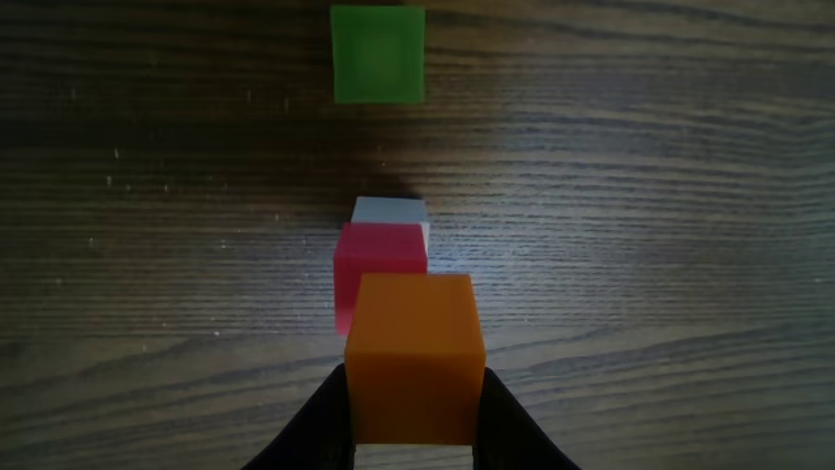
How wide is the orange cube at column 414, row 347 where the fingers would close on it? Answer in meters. approx. 0.026 m
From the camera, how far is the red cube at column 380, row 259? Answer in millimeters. approx. 113 mm
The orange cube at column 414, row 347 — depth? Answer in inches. approx. 3.2 in
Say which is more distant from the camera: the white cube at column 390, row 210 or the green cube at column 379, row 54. the white cube
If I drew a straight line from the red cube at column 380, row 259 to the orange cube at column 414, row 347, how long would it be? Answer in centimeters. approx. 3.7 cm
